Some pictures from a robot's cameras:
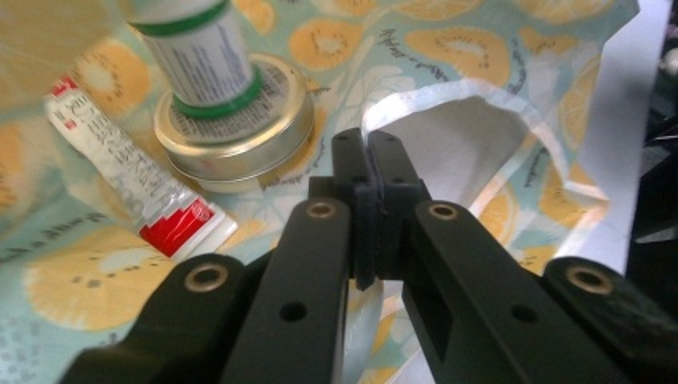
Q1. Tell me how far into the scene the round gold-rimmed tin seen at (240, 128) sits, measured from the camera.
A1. I'd say 7.0 inches.

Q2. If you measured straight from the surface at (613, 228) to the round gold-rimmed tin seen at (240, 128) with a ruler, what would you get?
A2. It's about 9.4 inches.

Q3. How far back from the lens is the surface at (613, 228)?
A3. Around 8.8 inches.

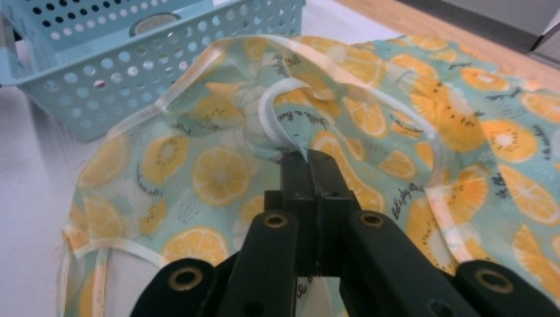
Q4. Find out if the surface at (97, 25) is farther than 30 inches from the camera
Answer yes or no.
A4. no

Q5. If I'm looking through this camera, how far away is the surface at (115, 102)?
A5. Somewhere near 10.6 inches.

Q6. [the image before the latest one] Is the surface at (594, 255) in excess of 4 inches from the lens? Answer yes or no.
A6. yes

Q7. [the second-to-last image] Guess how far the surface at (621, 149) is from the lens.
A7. It's roughly 9.8 inches from the lens.

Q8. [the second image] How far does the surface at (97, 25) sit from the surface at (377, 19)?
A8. I get 15.5 inches.

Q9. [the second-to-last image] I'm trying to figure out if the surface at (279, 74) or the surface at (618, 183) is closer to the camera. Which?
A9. It looks like the surface at (279, 74) is nearer.

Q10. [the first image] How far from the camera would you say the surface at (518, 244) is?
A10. Roughly 7.5 inches from the viewpoint.

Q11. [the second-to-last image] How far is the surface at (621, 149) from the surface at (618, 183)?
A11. Just about 1.2 inches.

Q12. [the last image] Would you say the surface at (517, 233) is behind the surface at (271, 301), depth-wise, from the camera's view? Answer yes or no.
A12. yes

